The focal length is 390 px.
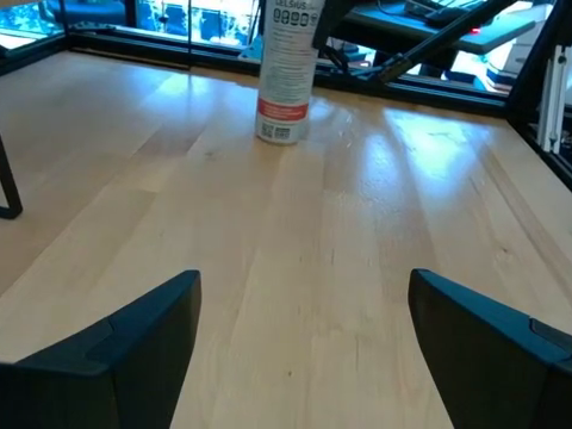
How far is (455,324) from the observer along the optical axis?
84 millimetres

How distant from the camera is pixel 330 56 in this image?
0.62m

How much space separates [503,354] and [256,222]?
25.7 cm

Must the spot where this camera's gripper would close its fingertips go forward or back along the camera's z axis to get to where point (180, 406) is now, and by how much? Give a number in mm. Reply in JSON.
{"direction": "forward", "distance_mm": 79}

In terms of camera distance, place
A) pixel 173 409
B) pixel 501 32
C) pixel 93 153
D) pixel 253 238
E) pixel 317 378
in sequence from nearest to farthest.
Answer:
pixel 173 409, pixel 317 378, pixel 253 238, pixel 93 153, pixel 501 32

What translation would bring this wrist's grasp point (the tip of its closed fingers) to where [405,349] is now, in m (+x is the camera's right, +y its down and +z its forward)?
(0.069, 0.063, 0.130)

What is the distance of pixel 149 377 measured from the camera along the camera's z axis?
72 mm

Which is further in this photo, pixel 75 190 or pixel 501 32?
pixel 501 32

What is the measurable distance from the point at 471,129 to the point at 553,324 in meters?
0.37

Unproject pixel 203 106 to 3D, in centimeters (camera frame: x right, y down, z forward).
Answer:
(-10.8, -14.0, 49.6)

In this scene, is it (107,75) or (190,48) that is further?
(190,48)

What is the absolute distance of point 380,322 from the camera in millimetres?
254

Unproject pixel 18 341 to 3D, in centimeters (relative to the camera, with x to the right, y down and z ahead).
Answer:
(-14.7, 7.0, 20.1)

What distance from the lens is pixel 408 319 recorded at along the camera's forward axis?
0.26m

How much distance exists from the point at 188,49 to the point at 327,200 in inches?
16.30

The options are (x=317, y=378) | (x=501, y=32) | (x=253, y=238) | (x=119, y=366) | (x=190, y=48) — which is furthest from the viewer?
(x=501, y=32)

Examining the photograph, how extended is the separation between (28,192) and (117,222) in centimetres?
8.6

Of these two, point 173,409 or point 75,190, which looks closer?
point 173,409

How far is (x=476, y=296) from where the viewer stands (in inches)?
3.48

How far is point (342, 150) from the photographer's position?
451 millimetres

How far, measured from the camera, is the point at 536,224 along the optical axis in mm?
382

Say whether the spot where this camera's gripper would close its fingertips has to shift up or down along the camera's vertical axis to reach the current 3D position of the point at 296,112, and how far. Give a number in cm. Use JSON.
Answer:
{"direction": "up", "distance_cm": 13.0}

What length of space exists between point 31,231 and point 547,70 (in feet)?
2.17

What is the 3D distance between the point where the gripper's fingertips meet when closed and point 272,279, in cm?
16.2

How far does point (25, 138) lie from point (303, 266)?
30.8cm

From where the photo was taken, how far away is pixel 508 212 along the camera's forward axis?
1.289ft

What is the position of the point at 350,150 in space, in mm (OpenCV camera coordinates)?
(74, -74, 454)
